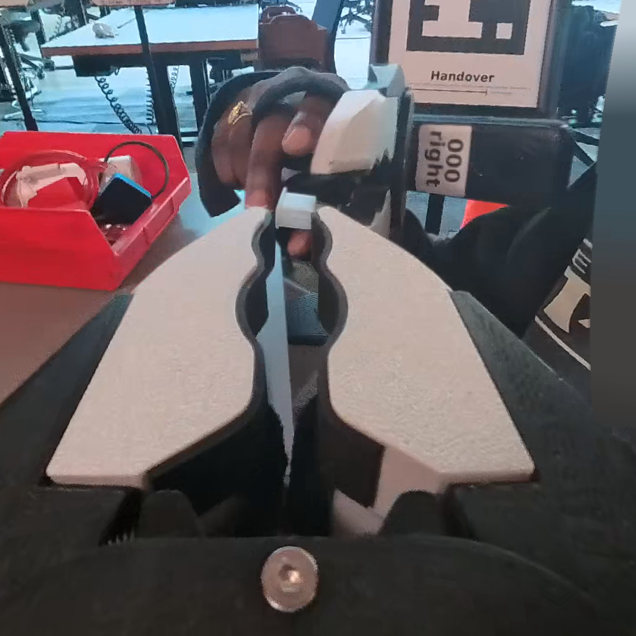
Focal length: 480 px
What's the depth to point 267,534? approx. 31.0 centimetres
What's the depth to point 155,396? approx. 7.5 centimetres
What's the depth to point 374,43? approx. 58.2 centimetres
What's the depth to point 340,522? approx. 31.6 centimetres
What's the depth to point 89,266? approx. 47.0 centimetres
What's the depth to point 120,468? approx. 6.7 centimetres
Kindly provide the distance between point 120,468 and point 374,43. approx. 64.9 centimetres
